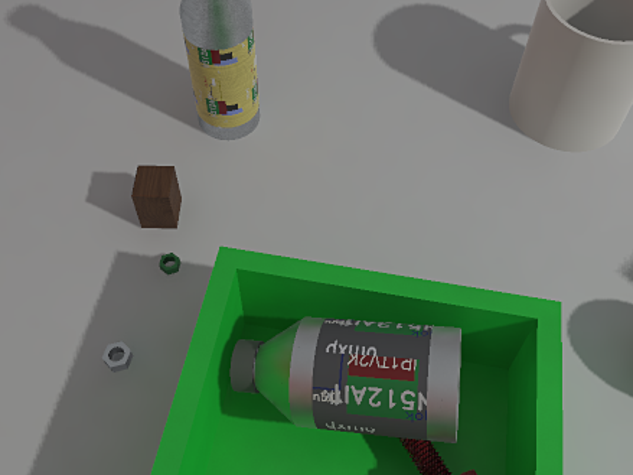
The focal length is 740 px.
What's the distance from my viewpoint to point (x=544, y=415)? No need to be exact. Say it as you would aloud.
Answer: Thirty-nine centimetres.
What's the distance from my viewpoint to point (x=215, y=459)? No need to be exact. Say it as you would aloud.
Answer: Forty-four centimetres.
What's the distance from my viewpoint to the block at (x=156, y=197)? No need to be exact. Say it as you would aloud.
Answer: Fifty centimetres.
